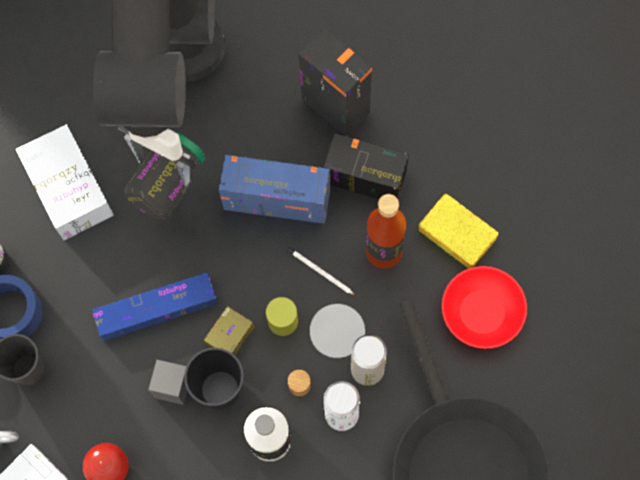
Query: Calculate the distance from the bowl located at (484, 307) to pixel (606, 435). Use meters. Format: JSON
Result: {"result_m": 0.28}
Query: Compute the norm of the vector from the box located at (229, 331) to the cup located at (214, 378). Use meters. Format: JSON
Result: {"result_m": 0.08}
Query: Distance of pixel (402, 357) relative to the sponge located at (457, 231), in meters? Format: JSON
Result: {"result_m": 0.22}
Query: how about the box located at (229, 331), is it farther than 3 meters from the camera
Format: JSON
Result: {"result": false}
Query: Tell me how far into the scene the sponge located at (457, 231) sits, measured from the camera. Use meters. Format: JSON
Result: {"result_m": 2.08}
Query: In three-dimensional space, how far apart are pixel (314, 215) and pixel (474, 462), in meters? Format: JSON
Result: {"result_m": 0.47}
